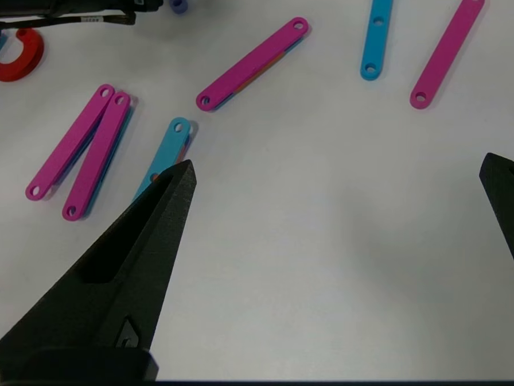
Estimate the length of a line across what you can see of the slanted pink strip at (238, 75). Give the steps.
Physical span: about 12.9 cm
Edge pixels: (199, 108), (307, 21)
Span in pixels = sqrt((307 - 199)^2 + (108 - 21)^2) = 139 px
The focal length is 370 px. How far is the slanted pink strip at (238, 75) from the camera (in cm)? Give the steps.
Depth = focal length * physical span / span in pixels = 370 * 12.9 / 139 = 34.3 cm
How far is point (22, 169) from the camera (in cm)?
36.7
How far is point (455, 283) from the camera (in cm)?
27.3
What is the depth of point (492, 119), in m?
0.305
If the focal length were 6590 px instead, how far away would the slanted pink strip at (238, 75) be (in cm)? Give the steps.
Depth = focal length * physical span / span in pixels = 6590 * 12.9 / 139 = 611.6 cm
